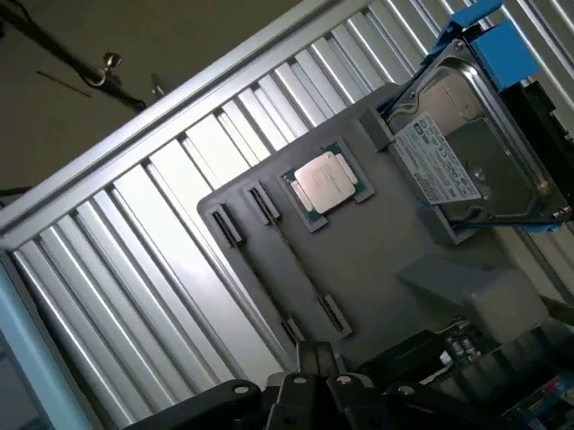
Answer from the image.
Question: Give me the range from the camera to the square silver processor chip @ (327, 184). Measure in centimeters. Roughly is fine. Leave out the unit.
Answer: 29

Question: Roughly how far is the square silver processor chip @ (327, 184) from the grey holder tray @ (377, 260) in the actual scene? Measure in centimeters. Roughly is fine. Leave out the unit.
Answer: 8

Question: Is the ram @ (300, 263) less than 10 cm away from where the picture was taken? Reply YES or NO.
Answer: NO

